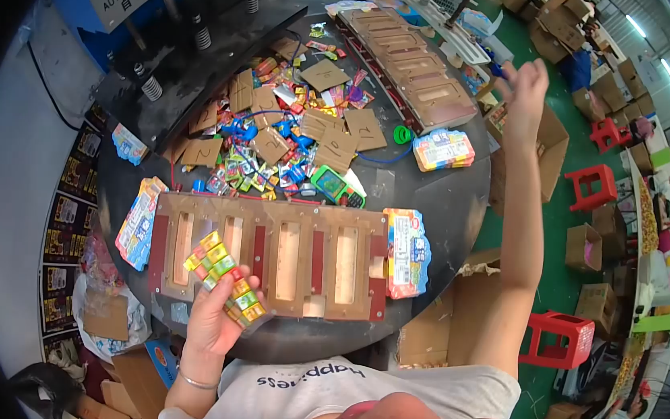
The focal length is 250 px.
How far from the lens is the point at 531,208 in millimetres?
254

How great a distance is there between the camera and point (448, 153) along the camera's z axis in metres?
0.486

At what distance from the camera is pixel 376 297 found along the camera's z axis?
0.382 metres

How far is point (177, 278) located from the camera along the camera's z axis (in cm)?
35.6

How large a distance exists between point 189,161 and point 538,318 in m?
2.089

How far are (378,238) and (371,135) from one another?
22.3cm

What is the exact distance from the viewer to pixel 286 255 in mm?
401

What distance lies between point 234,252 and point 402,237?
0.299m

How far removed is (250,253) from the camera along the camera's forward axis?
0.376 meters

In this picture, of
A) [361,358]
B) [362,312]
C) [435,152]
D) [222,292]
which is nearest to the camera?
[222,292]

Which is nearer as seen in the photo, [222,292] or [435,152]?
[222,292]

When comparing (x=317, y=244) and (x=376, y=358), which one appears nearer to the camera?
(x=317, y=244)

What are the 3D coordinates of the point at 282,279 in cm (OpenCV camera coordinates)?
(-8.7, 11.5, 39.2)

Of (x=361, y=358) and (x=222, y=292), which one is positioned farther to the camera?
(x=361, y=358)

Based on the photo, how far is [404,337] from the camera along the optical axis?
857 mm

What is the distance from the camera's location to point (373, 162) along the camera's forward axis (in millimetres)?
490

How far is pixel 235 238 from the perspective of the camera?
400 mm

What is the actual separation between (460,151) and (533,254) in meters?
0.301

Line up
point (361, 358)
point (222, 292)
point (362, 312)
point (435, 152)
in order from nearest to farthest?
point (222, 292), point (362, 312), point (435, 152), point (361, 358)

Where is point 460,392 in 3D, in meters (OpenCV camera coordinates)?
(0.133, 0.200, 0.188)

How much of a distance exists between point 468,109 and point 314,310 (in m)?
0.550

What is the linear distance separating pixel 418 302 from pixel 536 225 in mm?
271

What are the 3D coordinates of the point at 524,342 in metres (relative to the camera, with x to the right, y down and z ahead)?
(1.311, 0.931, 1.156)
